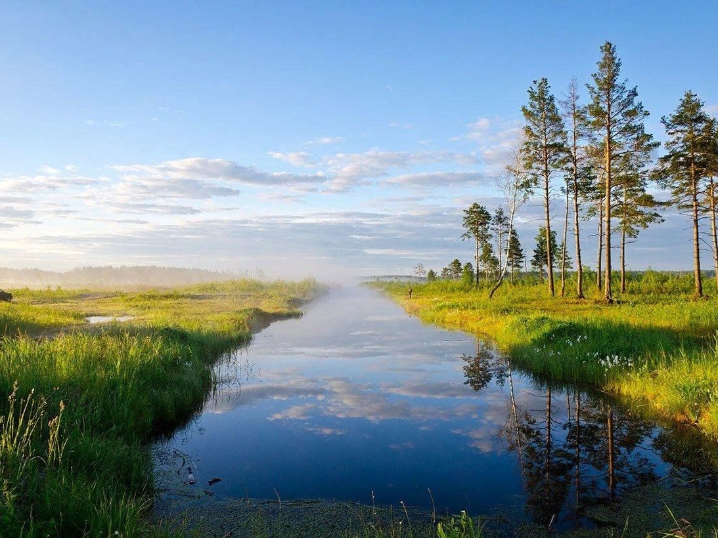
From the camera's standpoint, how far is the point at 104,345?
13.2 m

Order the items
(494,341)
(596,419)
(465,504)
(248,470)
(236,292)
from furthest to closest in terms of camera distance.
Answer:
(236,292), (494,341), (596,419), (248,470), (465,504)

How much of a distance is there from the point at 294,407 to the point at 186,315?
63.8ft

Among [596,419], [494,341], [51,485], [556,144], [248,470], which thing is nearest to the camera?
[51,485]

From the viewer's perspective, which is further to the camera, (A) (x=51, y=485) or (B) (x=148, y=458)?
(B) (x=148, y=458)

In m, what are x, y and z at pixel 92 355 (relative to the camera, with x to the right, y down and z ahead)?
(-6.54, 2.13, 11.51)

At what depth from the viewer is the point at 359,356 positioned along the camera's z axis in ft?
64.4

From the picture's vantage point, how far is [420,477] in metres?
7.75

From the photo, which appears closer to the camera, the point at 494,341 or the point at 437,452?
the point at 437,452

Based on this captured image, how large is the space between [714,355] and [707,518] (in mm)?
7953

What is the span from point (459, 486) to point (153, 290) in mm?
54711

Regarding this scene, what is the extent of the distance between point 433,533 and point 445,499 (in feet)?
4.02

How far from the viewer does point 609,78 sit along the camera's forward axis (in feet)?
97.8

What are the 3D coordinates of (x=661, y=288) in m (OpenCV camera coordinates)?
(24.87, 1.61, 37.72)

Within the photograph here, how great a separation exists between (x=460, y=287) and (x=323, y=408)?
4685 centimetres

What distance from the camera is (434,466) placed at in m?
8.21

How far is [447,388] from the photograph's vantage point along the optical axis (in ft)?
45.4

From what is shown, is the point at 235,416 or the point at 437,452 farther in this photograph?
the point at 235,416

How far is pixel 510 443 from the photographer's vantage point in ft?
30.0

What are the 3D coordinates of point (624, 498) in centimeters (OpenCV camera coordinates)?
(379, 329, 657)

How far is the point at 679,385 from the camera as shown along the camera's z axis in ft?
33.2

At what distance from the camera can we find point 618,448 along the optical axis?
28.2ft

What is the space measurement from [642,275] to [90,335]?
5363 centimetres
